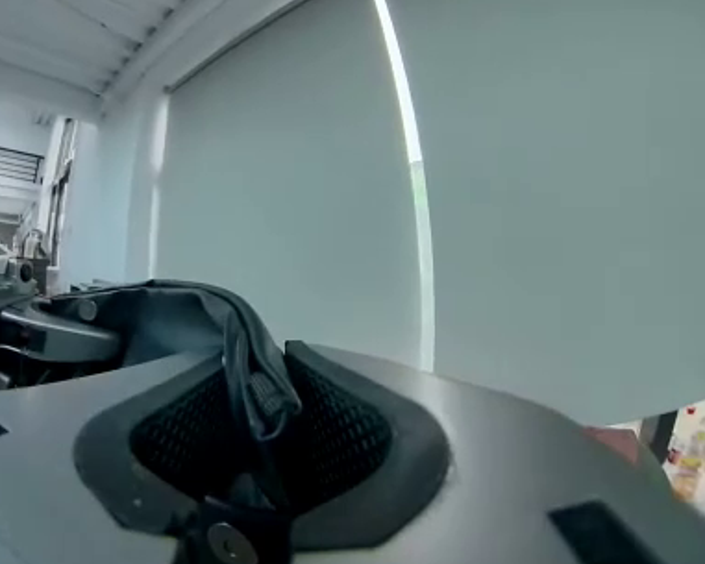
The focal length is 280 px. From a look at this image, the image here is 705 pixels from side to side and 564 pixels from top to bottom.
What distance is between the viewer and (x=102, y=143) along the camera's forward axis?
1.81m

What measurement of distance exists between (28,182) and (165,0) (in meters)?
7.00

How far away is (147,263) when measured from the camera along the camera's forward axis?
1.65 m

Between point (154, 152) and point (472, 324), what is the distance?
2256 mm

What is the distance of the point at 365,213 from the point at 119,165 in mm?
2064

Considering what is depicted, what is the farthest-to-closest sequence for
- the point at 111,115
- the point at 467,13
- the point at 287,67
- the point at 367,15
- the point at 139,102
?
1. the point at 111,115
2. the point at 139,102
3. the point at 287,67
4. the point at 367,15
5. the point at 467,13

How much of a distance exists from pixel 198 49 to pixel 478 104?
181.8 cm

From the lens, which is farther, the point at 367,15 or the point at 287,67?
the point at 287,67

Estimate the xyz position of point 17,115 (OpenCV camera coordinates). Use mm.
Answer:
(-7557, -3383, 2607)

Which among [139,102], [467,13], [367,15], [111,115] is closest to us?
[467,13]

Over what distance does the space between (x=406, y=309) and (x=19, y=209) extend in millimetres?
8424

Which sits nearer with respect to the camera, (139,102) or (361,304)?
(361,304)

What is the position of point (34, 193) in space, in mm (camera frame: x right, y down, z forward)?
(-7631, -1660, 3740)

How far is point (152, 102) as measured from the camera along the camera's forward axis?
151.7cm

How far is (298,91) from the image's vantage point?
3.617 ft

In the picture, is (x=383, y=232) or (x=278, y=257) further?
(x=278, y=257)

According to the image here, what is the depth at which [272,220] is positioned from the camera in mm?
1207

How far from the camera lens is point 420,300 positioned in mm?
978

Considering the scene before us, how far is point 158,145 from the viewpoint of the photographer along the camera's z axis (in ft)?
5.29

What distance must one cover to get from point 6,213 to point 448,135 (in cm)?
858.9

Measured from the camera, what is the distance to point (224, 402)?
9.5 centimetres

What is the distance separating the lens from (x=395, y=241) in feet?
3.27

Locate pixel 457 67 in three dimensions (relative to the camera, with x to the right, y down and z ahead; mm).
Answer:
(434, -724, 836)
